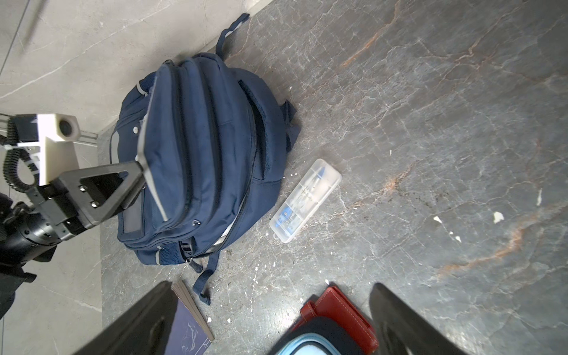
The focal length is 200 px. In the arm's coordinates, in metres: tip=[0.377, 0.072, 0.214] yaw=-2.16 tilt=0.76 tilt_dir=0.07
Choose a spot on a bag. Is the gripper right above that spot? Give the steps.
Bag: pixel (204, 127)
Spot straight below the gripper: (347, 230)
Offset right in the picture ≈ -0.152 m
Offset up in the picture ≈ 0.126 m
Picture right, in the arm's axes = (cos(yaw), sin(yaw)) = (cos(-2.16), sin(-2.16)) = (-0.556, -0.831)
Picture up, in the arm's axes = (-sin(yaw), cos(yaw)) = (0.831, -0.556)
Move = offset right · picture right + offset up · picture up = -0.152 · (-0.556, -0.831) + 0.126 · (0.831, -0.556) = (0.189, 0.056) m
Target = tip + move = (0.377, 0.072) + (0.189, 0.056) = (0.566, 0.128) m
Length of the move = √(0.189² + 0.056²) = 0.197 m
Lined up (within 0.02 m)? 0.197 ≥ 0.02, so no
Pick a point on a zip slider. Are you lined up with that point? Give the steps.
Zip slider: pixel (196, 266)
Spot straight below the gripper: (347, 230)
Offset right in the picture ≈ -0.298 m
Offset up in the picture ≈ -0.087 m
Picture right, in the arm's axes = (cos(yaw), sin(yaw)) = (cos(-2.16), sin(-2.16)) = (-0.556, -0.831)
Picture up, in the arm's axes = (-sin(yaw), cos(yaw)) = (0.831, -0.556)
Move = offset right · picture right + offset up · picture up = -0.298 · (-0.556, -0.831) + (-0.087) · (0.831, -0.556) = (0.093, 0.296) m
Target = tip + move = (0.377, 0.072) + (0.093, 0.296) = (0.470, 0.368) m
Length of the move = √(0.093² + 0.296²) = 0.310 m
Lined up (within 0.02 m)? 0.310 ≥ 0.02, so no
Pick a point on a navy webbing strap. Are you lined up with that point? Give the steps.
Navy webbing strap: pixel (243, 17)
Spot straight below the gripper: (347, 230)
Offset right in the picture ≈ -0.171 m
Offset up in the picture ≈ 0.364 m
Picture right, in the arm's axes = (cos(yaw), sin(yaw)) = (cos(-2.16), sin(-2.16)) = (-0.556, -0.831)
Picture up, in the arm's axes = (-sin(yaw), cos(yaw)) = (0.831, -0.556)
Move = offset right · picture right + offset up · picture up = -0.171 · (-0.556, -0.831) + 0.364 · (0.831, -0.556) = (0.398, -0.060) m
Target = tip + move = (0.377, 0.072) + (0.398, -0.060) = (0.775, 0.012) m
Length of the move = √(0.398² + (-0.060)²) = 0.402 m
Lined up (within 0.02 m)? 0.402 ≥ 0.02, so no
